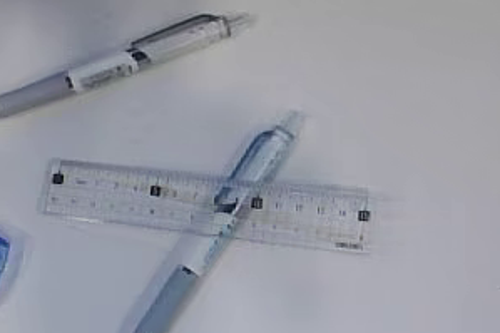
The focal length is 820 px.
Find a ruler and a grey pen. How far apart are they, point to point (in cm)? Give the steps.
Ruler: at (296, 215), depth ≈ 39.4 cm
Grey pen: at (196, 34), depth ≈ 40.6 cm
Offset in the image plane ≈ 10.2 cm
Depth offset = 40.6 − 39.4 = 1.2 cm
Total distance = √(offset in the image plane² + depth offset²) = √(10.2² + 1.2²) = 10.3 cm
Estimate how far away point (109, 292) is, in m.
0.40
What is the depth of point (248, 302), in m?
0.39
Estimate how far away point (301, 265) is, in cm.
39.4
